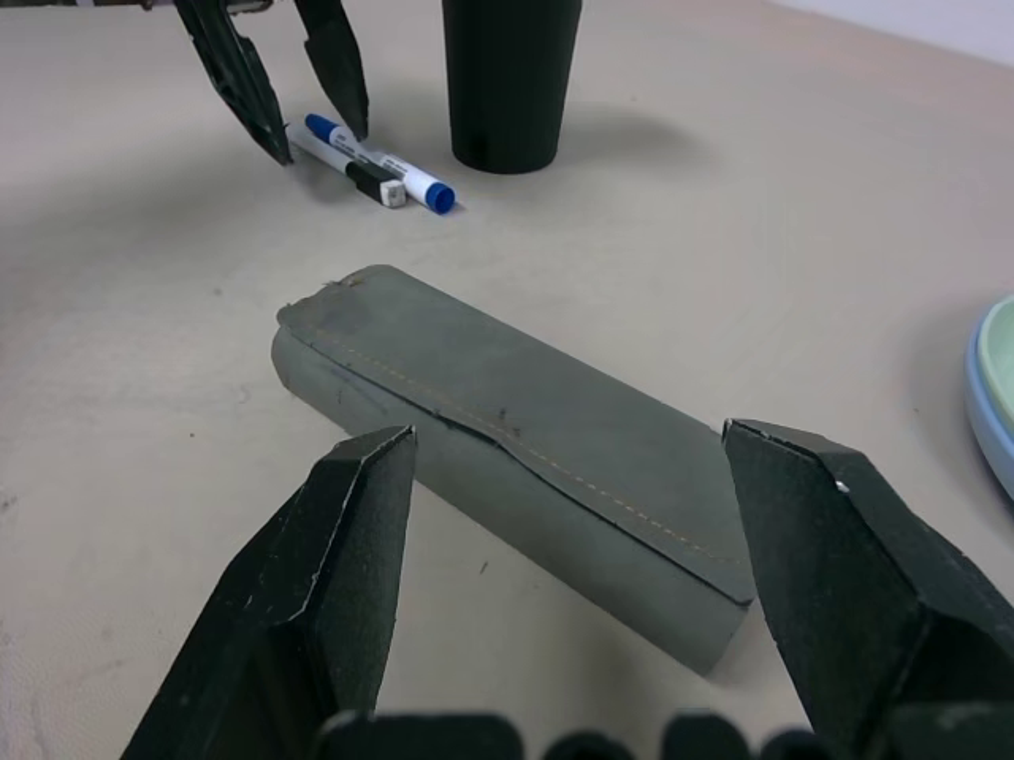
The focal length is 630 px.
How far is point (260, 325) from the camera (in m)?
0.230
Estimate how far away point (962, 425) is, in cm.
20.3
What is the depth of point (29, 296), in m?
0.235
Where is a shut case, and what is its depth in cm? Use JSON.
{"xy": [514, 447], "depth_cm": 15.6}
